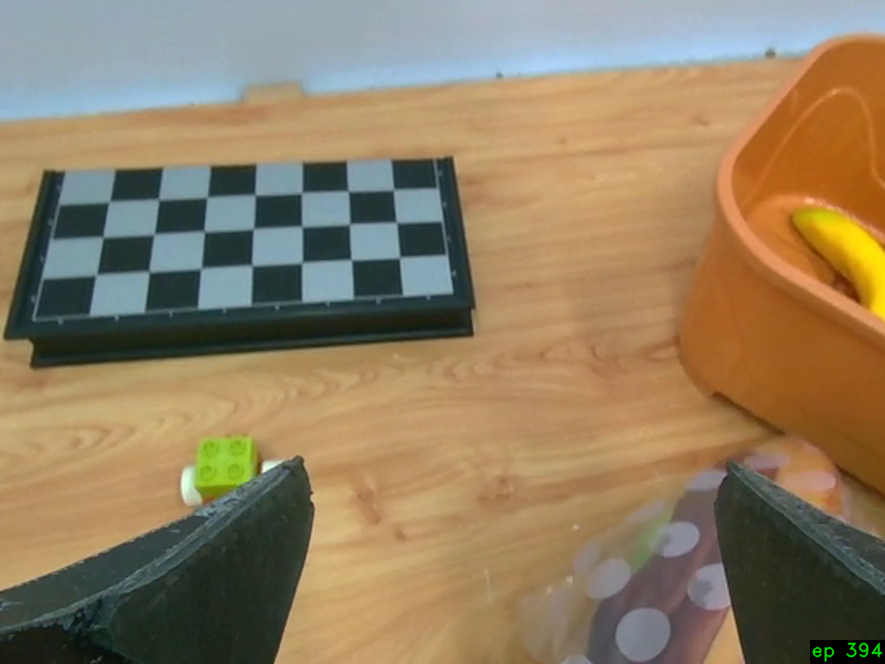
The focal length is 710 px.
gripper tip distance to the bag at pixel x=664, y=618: 19.1 cm
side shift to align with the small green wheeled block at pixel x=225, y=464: left: 17.7 cm
